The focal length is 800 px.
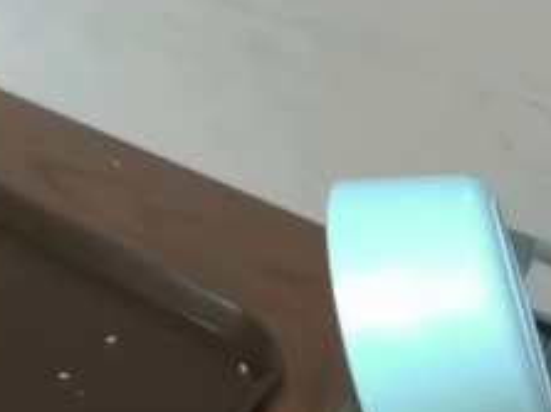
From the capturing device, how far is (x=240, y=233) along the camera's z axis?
59.0 cm

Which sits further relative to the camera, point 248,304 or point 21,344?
point 248,304

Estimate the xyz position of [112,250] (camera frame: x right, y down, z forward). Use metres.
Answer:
(-0.101, 0.027, 0.484)

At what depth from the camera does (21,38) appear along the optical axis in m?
0.679

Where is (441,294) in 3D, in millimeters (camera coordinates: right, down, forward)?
(47, 26, 241)

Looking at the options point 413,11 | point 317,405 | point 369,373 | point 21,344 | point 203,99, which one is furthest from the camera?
point 203,99

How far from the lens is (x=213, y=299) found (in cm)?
46.7

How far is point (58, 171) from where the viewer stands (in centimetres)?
58.2

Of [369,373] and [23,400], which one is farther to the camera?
[23,400]

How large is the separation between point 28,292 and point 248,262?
169 millimetres

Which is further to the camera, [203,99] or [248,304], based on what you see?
[203,99]

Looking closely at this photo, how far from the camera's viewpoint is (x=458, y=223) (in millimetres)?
257

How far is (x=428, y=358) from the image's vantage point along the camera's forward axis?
0.235m

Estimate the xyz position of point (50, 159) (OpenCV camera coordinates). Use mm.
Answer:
(-173, -36, 601)

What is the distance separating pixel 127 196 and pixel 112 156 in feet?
0.210

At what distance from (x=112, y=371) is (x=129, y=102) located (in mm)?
325

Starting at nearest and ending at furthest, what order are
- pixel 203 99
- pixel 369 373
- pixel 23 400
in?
1. pixel 369 373
2. pixel 23 400
3. pixel 203 99

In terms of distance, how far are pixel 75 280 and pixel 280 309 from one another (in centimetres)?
13.2

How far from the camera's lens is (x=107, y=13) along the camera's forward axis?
650 mm

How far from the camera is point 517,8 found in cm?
56.8

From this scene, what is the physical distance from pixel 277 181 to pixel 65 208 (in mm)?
184

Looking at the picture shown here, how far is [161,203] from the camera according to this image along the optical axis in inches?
23.29

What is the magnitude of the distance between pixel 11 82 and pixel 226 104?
0.667 ft
